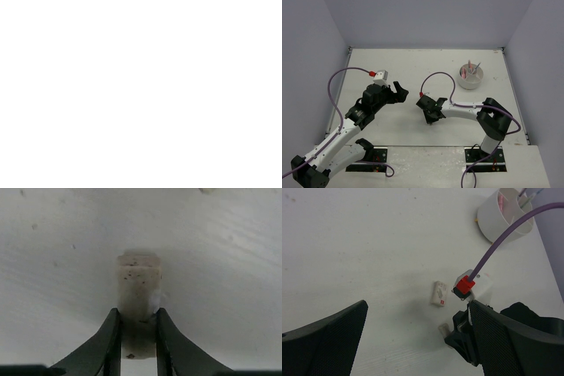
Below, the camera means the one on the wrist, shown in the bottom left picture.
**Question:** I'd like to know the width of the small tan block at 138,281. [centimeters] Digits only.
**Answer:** 1.9

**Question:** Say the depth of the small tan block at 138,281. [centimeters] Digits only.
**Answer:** 12.8

